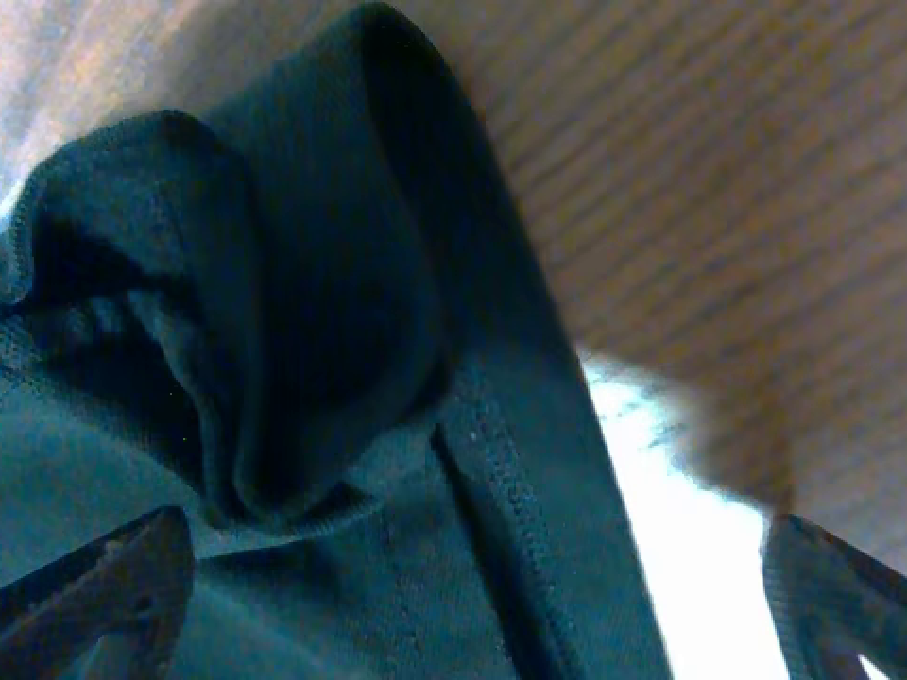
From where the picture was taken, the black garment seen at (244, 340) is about 113 millimetres away.
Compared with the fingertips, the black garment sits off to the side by 43 millimetres to the left.
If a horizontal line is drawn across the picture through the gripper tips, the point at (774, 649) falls below it.
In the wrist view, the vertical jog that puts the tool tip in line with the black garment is 23 millimetres up.
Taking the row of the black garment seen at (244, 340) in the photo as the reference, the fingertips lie below it.
